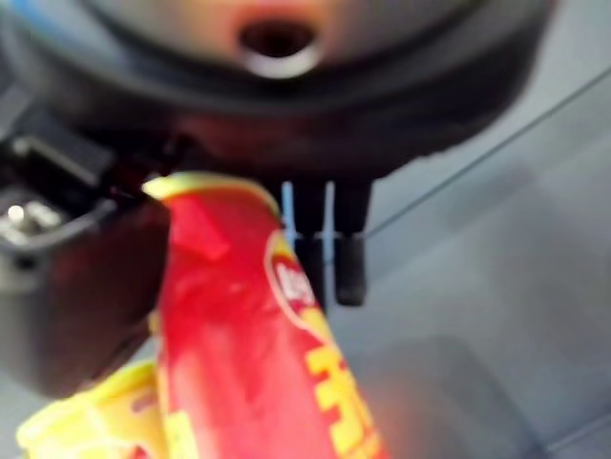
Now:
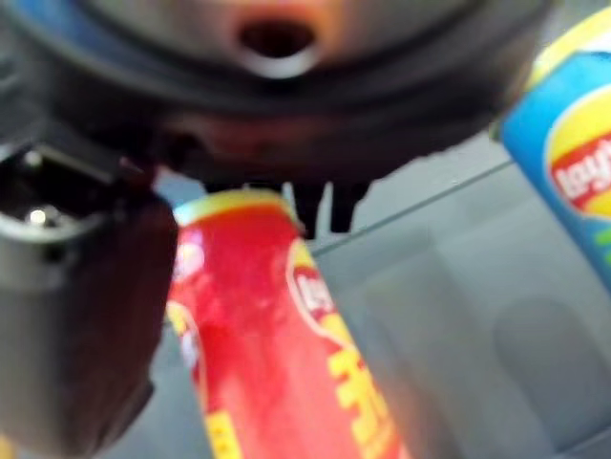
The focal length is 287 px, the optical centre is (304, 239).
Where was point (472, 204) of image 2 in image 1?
[566, 126]
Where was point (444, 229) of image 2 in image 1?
[539, 159]
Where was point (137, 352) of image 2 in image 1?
moved
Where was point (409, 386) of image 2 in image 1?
[523, 325]
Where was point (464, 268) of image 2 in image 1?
[568, 197]
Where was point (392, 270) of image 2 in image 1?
[486, 213]
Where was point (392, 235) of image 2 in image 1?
[480, 177]
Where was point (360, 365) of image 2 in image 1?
moved
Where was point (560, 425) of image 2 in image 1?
out of view
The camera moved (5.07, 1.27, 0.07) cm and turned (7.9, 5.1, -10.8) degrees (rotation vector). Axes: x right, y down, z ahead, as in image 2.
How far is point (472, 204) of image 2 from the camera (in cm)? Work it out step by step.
Match in image 1: (566, 126)
Lens distortion: small
With the camera's turn undone = (566, 126) rotated by (-7.9, -5.1, 10.8) degrees = (527, 219)
Disparity in x = 527 - 472 = 55 px
Pixels from centre = 527 - 304 = 223 px
Depth = (focal length * move right - pixels from centre * move ahead) / disparity = (287 * 5.07 - 223 * 0.07) / 55 = (1455.09 - 15.61) / 55 = 1439.48 / 55 = 26.2 cm
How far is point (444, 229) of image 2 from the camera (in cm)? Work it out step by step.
Match in image 1: (539, 159)
Lens distortion: small
With the camera's turn undone = (539, 159) rotated by (-7.9, -5.1, 10.8) degrees = (502, 243)
Disparity in x = 502 - 444 = 58 px
Pixels from centre = 502 - 304 = 198 px
Depth = (focal length * move right - pixels from centre * move ahead) / disparity = (287 * 5.07 - 198 * 0.07) / 58 = (1455.09 - 13.86) / 58 = 1441.23 / 58 = 24.8 cm
